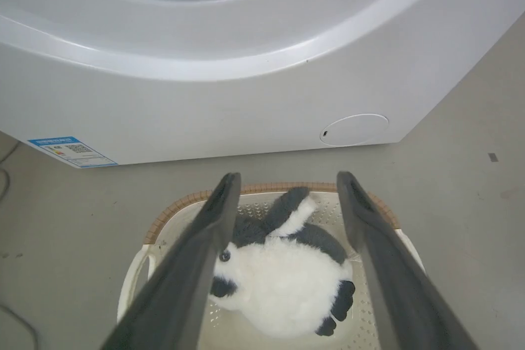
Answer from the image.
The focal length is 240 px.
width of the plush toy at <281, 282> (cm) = 17
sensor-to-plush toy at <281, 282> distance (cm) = 28
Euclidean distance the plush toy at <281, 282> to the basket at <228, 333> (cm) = 17
